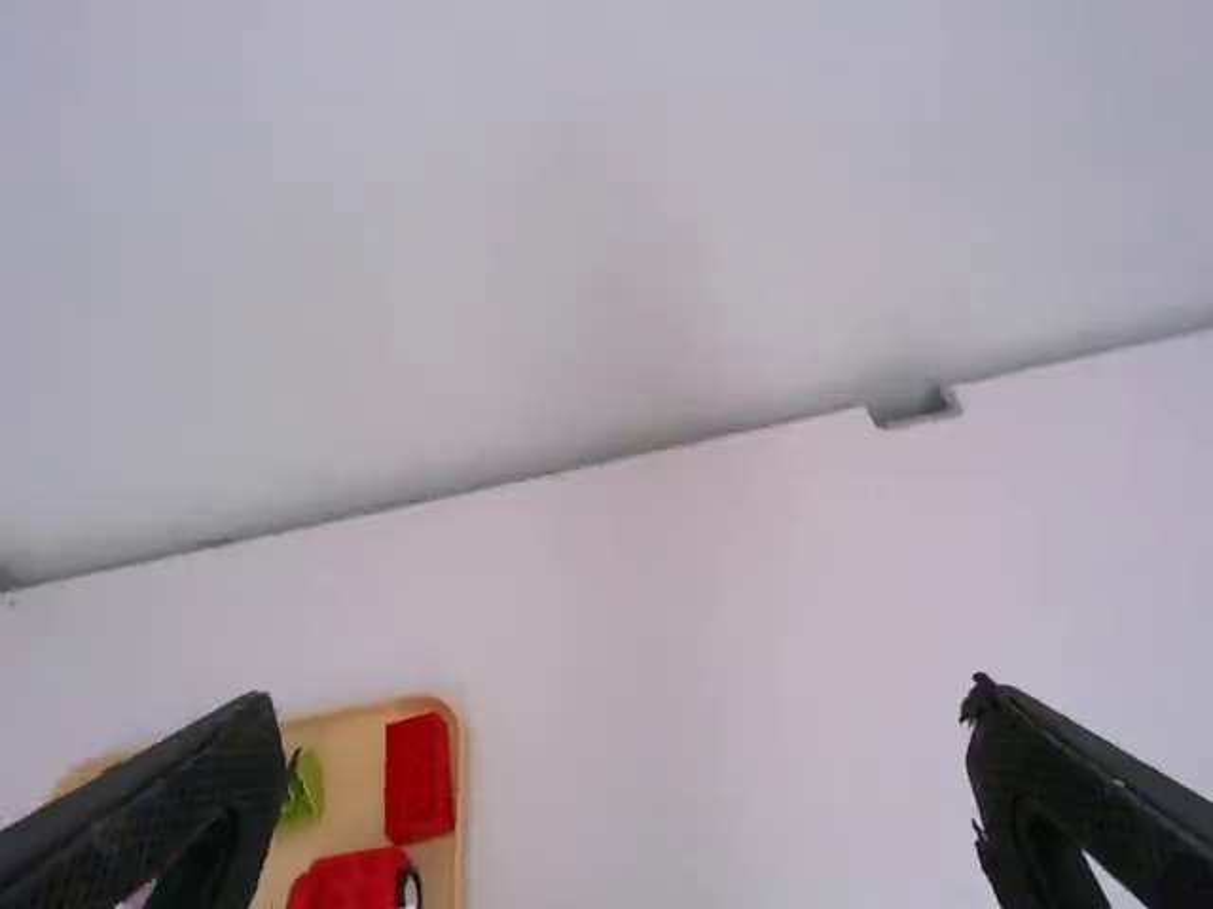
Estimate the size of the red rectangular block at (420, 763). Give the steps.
True size ≈ 6.7 cm
Edges: (420, 714), (420, 841)
Size in pixels = 841 - 714 = 127 px
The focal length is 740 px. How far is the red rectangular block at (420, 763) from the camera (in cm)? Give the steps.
Depth = focal length · true size / size in pixels = 740 · 6.7 / 127 = 39.0 cm
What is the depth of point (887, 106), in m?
0.450
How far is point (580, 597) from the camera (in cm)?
50.2
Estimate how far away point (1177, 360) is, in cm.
55.9
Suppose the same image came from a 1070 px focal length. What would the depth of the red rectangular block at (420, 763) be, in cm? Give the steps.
Depth = focal length · true size / size in pixels = 1070 · 6.7 / 127 = 56.4 cm
